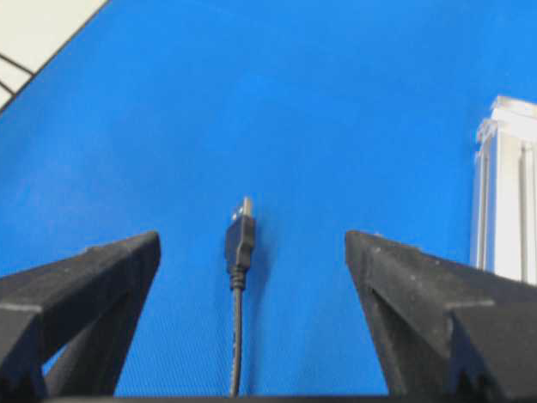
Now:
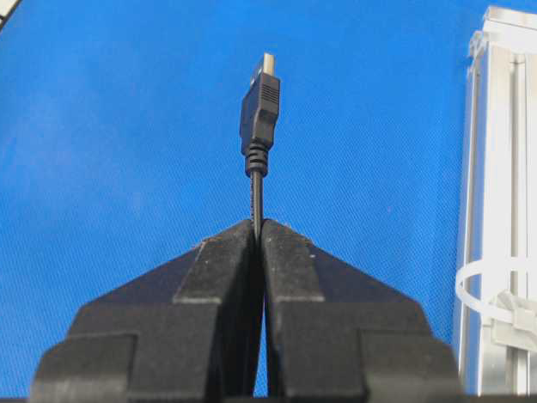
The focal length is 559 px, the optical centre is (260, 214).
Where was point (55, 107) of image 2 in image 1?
[71, 154]
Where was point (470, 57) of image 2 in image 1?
[478, 143]
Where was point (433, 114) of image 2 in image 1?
[442, 193]
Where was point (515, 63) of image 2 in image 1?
[523, 150]
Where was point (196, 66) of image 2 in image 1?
[213, 128]
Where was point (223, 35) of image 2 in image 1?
[242, 103]
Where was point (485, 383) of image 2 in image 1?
out of view
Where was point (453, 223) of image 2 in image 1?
hidden
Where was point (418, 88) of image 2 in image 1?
[427, 168]
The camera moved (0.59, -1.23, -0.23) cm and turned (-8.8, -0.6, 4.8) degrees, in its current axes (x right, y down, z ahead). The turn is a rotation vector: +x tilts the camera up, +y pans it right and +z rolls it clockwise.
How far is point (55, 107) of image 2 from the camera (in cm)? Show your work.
Match in image 1: (71, 154)
Lens distortion: small
Without the rotation = (71, 154) rotated by (8.8, 0.6, -4.8) degrees = (64, 82)
Shift in y = 82 − 107 = -25 px
Pixels from centre = 82 − 214 = -132 px
Depth = (focal length × move down − pixels from centre × move ahead) / shift = (559 × (-1.23) − (-132) × (-0.23)) / (-25) = (-687.57 − 30.36) / (-25) = -717.93 / (-25) = 28.7 cm
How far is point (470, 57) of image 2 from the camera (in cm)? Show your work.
Match in image 1: (478, 143)
Lens distortion: small
Without the rotation = (478, 143) rotated by (8.8, 0.6, -4.8) degrees = (482, 34)
Shift in y = 34 − 57 = -23 px
Pixels from centre = 34 − 214 = -180 px
Depth = (focal length × move down − pixels from centre × move ahead) / shift = (559 × (-1.23) − (-180) × (-0.23)) / (-23) = (-687.57 − 41.4) / (-23) = -728.97 / (-23) = 31.7 cm
